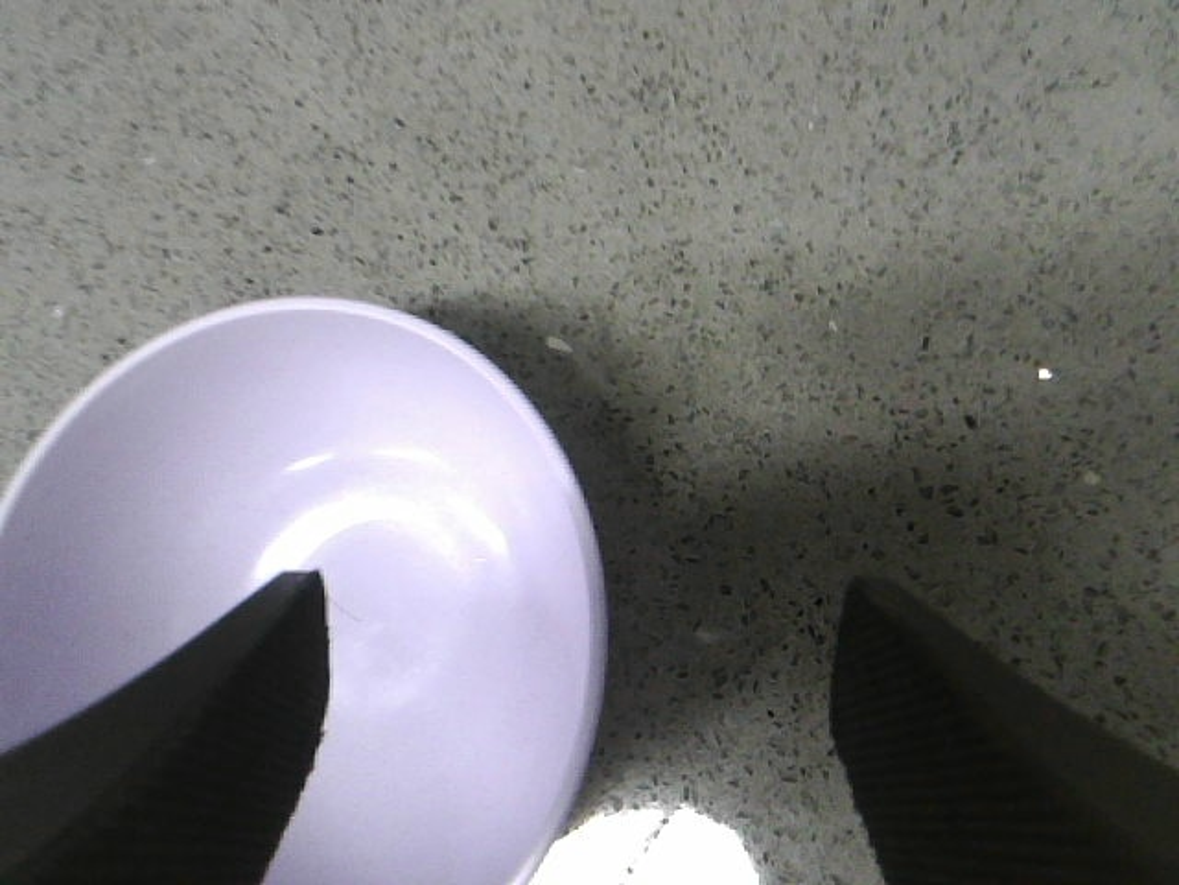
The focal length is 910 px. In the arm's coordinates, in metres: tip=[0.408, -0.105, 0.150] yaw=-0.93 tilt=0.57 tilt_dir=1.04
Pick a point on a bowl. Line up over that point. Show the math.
Bowl: pixel (288, 434)
Going straight down, the gripper lands at: (678, 602)
Gap right in the image: about -0.091 m
Gap up in the image: about 0.037 m
Image right, in the arm's axes = (cos(yaw), sin(yaw)) = (cos(-0.93), sin(-0.93)) = (0.598, -0.802)
Image up, in the arm's axes = (-sin(yaw), cos(yaw)) = (0.802, 0.598)
Move = gap right * image right + gap up * image up = -0.091 * (0.598, -0.802) + 0.037 * (0.802, 0.598) = (-0.025, 0.095) m
Goal = tip + move = (0.408, -0.105) + (-0.025, 0.095) = (0.383, -0.010) m
Distance to move = sqrt((-0.025)^2 + 0.095^2) = 0.098 m
Lined up before moving (within 0.02 m)? 0.098 >= 0.02, so no
